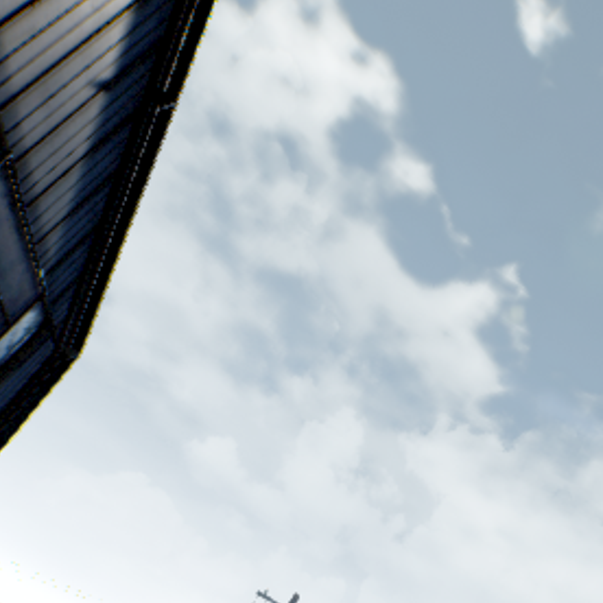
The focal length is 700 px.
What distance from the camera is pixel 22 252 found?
14.4 metres

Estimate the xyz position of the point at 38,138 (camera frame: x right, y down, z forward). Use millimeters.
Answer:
(-3863, -2275, 13092)

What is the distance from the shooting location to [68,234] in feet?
52.8

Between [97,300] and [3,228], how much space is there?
5.54 m

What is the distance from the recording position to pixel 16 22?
36.3 feet

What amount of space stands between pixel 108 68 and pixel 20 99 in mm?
1996

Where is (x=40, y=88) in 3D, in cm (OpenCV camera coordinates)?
(-355, -284, 1236)

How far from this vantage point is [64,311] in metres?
18.3

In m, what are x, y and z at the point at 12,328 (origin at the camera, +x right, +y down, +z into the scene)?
(-5.47, 0.83, 15.76)

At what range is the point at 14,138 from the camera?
1253cm

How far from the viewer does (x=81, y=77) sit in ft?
43.1

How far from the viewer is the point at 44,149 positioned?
13.4 metres

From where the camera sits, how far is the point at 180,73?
50.5 ft

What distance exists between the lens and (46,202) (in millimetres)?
14535
